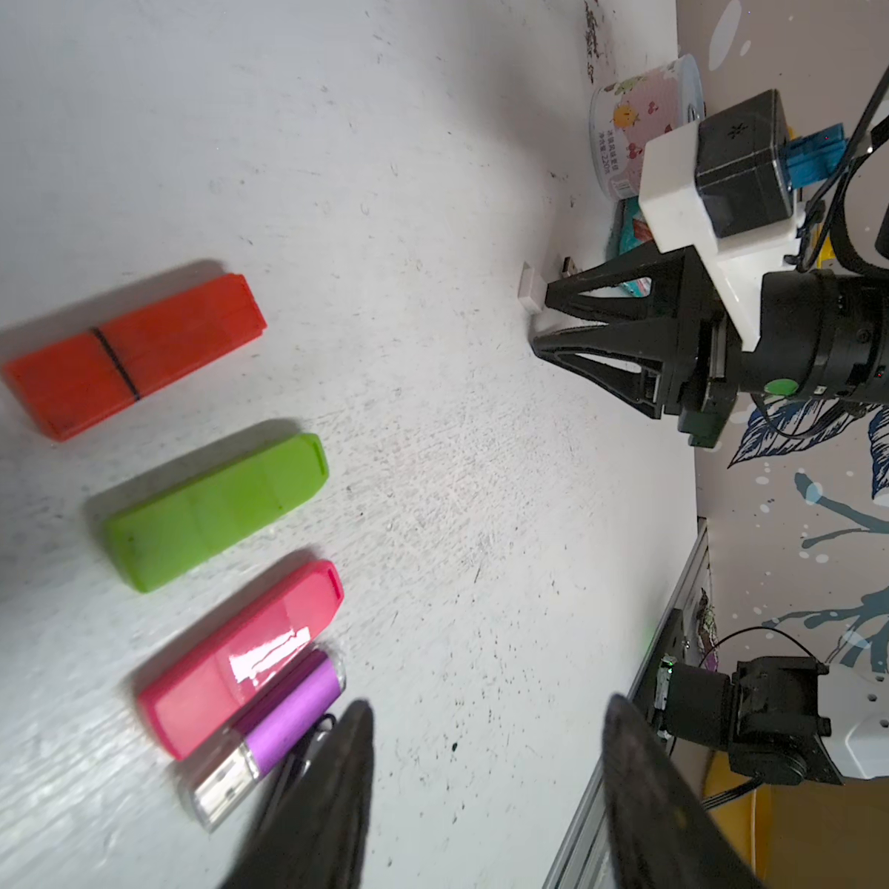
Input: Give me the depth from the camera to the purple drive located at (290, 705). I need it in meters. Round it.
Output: 0.15 meters.
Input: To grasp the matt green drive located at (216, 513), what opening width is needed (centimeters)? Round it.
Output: 2 centimeters.
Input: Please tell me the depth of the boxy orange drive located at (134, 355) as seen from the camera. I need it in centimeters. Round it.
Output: 11 centimeters.
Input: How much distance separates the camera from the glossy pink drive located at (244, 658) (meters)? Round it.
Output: 0.13 meters.
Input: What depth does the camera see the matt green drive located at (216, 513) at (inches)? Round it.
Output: 5 inches.
